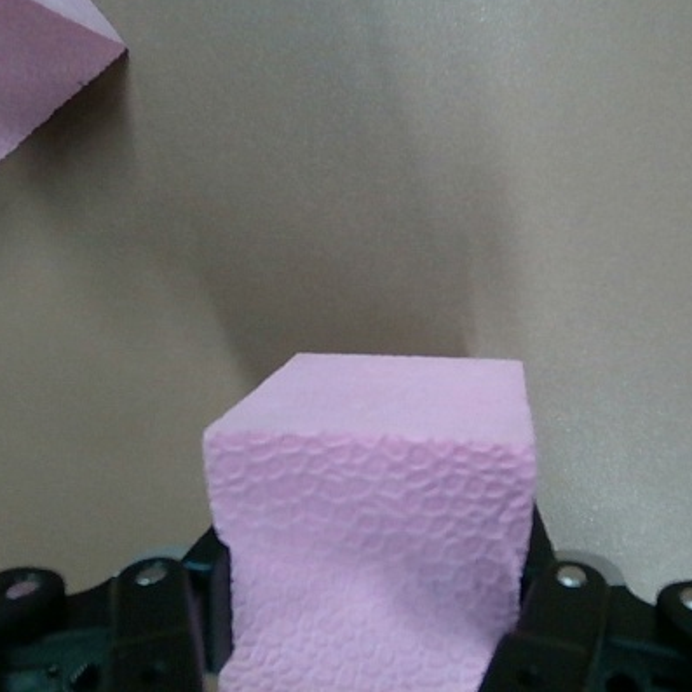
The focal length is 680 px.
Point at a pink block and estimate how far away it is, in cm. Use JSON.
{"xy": [373, 478], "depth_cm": 11.5}
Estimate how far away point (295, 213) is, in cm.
20.8
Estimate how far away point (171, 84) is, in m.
0.206
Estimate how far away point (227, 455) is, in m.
0.118
